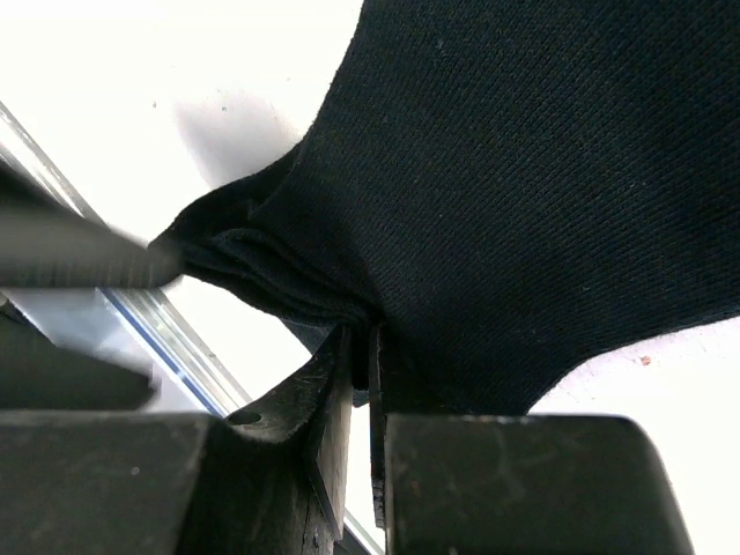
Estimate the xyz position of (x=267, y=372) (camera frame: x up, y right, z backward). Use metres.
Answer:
(-0.052, -0.059, -0.240)

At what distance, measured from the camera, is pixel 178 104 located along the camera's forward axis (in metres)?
0.142

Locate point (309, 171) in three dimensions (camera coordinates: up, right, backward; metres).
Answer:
(0.027, -0.019, -0.121)

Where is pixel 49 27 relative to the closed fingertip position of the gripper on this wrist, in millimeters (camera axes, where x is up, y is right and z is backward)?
(105, -110, -8)

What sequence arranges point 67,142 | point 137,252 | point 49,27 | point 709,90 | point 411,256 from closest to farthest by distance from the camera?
1. point 709,90
2. point 137,252
3. point 411,256
4. point 49,27
5. point 67,142

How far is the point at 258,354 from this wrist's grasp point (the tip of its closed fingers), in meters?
0.102

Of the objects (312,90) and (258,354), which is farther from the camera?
(258,354)

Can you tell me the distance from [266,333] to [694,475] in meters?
0.164

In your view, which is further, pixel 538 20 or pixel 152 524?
pixel 538 20

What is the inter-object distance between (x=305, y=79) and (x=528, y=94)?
5.4 centimetres

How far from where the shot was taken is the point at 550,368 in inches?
4.29

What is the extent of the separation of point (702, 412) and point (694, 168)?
6.1cm

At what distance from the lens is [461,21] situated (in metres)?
0.078

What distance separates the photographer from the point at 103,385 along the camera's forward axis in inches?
4.31

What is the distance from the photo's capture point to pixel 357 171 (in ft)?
0.365

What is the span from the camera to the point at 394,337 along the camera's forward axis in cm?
12.9

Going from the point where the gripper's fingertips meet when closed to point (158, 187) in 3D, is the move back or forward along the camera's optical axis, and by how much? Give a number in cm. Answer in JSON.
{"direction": "forward", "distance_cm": 3.4}

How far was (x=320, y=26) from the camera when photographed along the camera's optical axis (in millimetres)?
96

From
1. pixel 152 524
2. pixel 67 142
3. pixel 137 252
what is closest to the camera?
pixel 152 524

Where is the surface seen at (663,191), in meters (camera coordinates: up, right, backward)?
(0.014, 0.047, -0.074)

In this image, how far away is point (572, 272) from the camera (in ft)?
0.299

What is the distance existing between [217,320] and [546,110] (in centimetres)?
20.1

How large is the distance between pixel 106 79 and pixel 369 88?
114 mm

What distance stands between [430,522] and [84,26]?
0.590ft

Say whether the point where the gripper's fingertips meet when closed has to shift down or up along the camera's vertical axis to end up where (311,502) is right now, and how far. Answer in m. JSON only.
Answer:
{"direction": "down", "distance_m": 0.017}

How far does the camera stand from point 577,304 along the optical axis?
95 millimetres

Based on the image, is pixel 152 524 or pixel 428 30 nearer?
pixel 152 524
